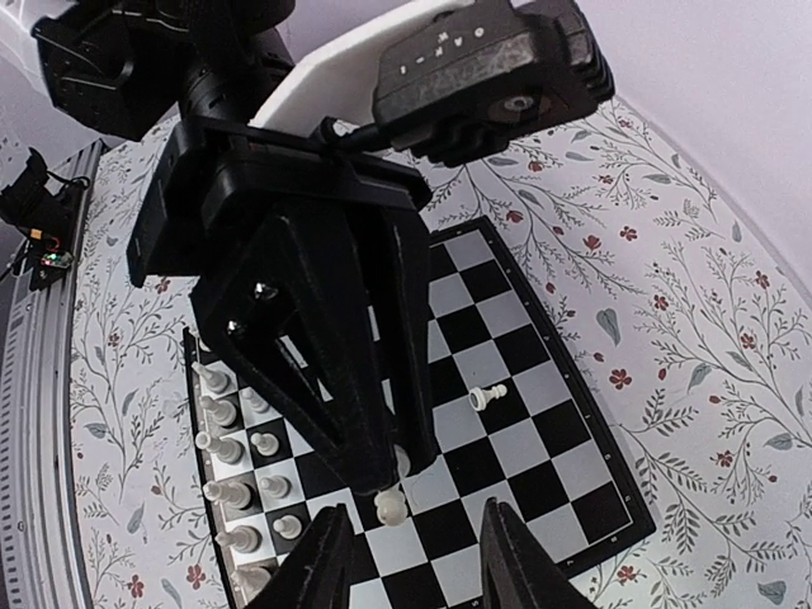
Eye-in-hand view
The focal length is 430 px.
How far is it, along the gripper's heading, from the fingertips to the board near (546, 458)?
approx. 12.7 cm
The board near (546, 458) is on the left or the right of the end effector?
right
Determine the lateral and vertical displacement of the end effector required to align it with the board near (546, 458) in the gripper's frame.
right by 8.8 cm, down by 11.3 cm
